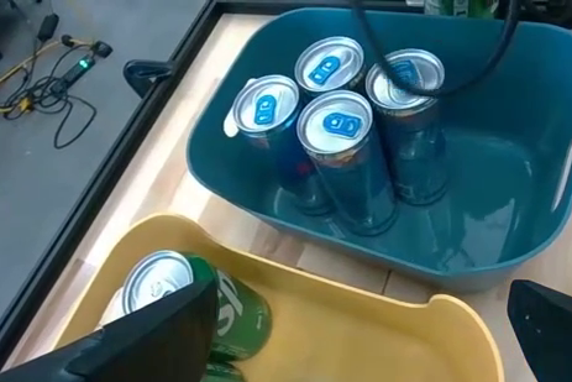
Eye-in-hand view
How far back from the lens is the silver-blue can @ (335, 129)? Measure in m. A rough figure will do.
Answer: Roughly 0.26 m from the viewpoint.
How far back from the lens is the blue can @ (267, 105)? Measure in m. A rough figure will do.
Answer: Roughly 0.29 m from the viewpoint.
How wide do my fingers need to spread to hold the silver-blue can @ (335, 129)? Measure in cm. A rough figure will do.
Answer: The silver-blue can @ (335, 129): about 5 cm.
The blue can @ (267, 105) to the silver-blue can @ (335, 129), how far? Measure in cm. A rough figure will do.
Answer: Straight line: 6 cm.
